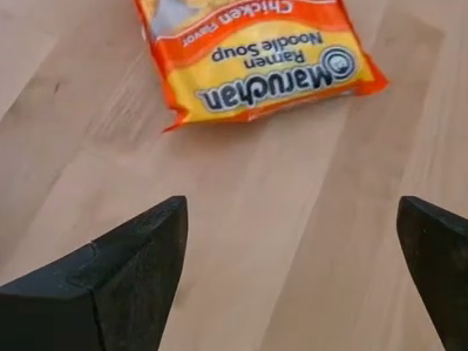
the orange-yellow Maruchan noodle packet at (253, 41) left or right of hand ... Left.
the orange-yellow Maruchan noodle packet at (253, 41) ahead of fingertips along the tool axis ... 13.2 centimeters.
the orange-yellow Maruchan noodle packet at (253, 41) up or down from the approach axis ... Up.
